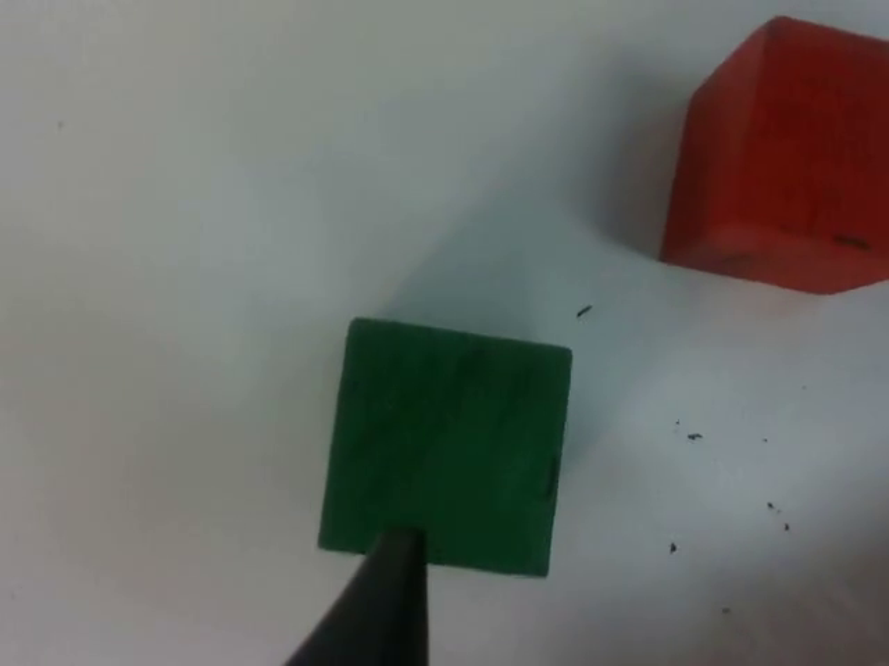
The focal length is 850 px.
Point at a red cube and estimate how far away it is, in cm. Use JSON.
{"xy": [779, 204], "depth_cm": 18.7}
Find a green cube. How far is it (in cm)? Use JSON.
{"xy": [449, 429], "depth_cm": 17.8}
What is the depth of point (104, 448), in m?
0.221
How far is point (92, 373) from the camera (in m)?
0.222
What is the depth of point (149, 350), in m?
0.224
